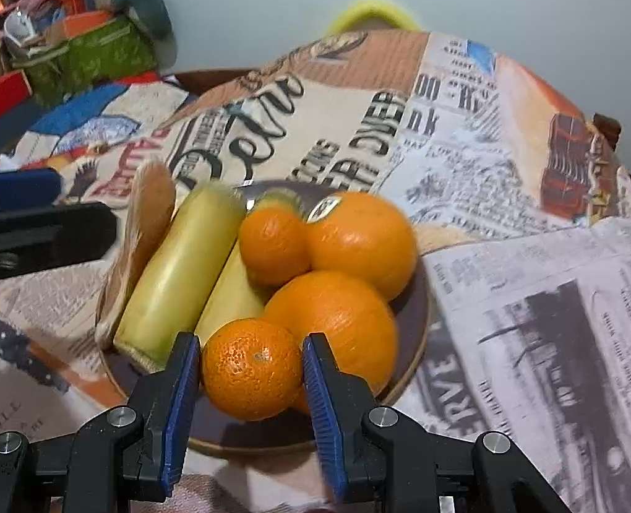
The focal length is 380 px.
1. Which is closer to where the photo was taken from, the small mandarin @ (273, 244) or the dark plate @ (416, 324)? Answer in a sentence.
I'd say the small mandarin.
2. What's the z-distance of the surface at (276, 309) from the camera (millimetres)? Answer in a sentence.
Its depth is about 161 millimeters.
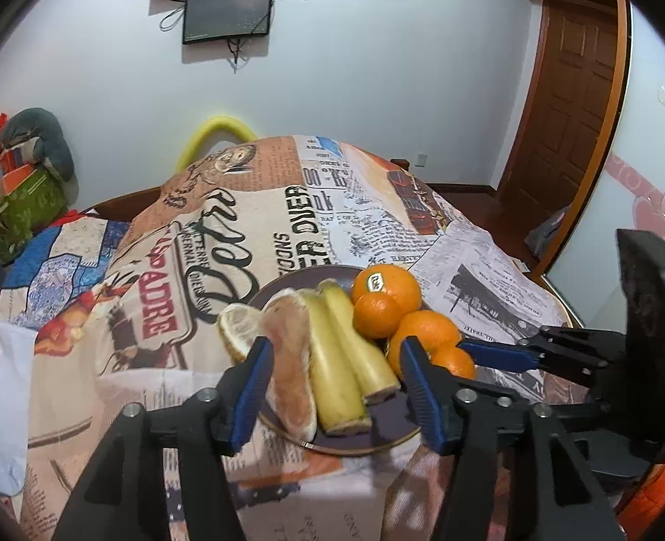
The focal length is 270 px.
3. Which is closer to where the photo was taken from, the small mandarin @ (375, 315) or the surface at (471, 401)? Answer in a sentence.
I'd say the surface at (471, 401).
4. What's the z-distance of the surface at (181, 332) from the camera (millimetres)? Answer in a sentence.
Its depth is about 222 millimeters.
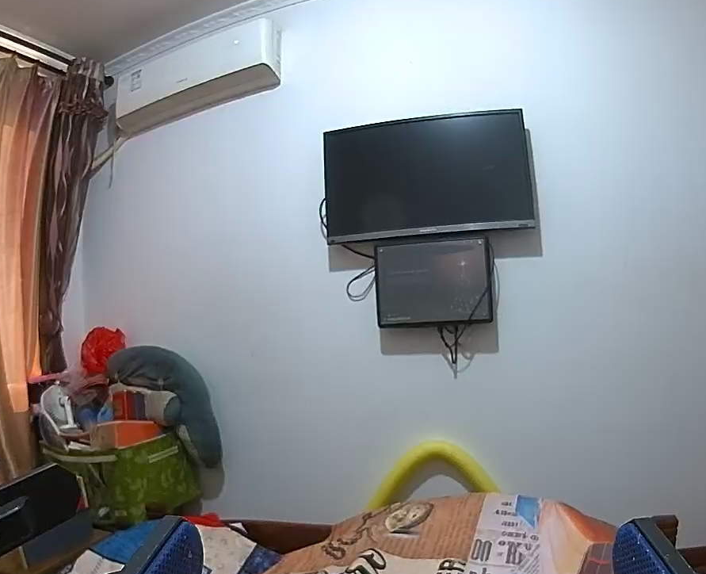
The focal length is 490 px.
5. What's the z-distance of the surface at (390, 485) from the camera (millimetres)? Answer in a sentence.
Its depth is about 1645 millimeters.
